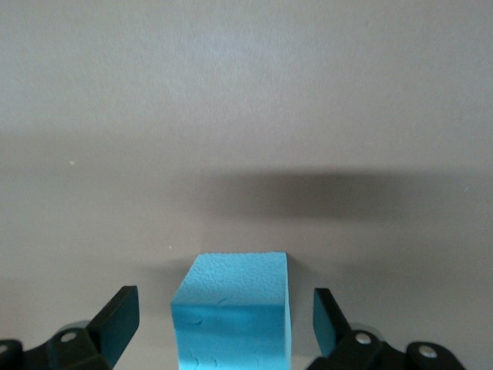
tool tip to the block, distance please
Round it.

~2 cm

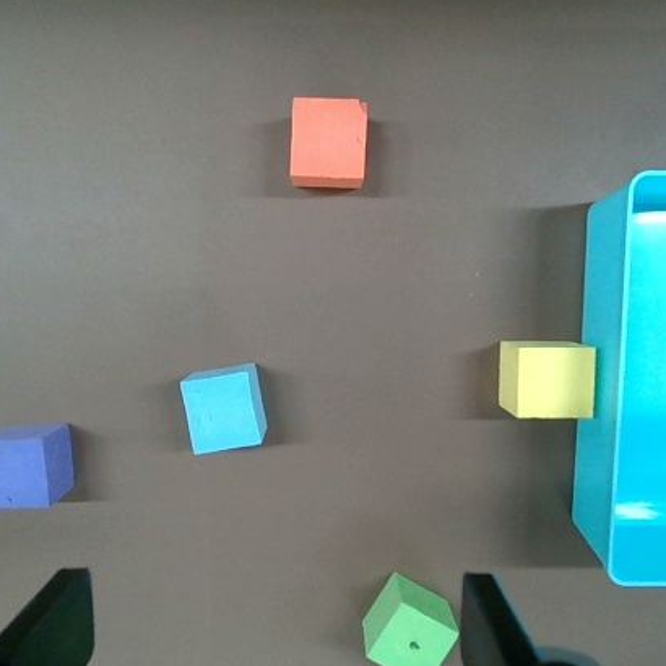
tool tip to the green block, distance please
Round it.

~43 cm

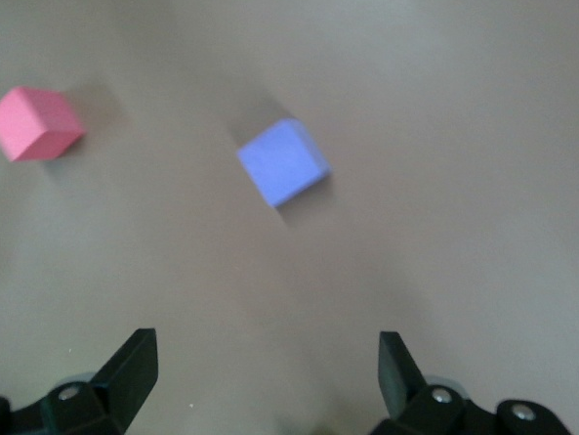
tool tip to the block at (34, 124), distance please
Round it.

~41 cm

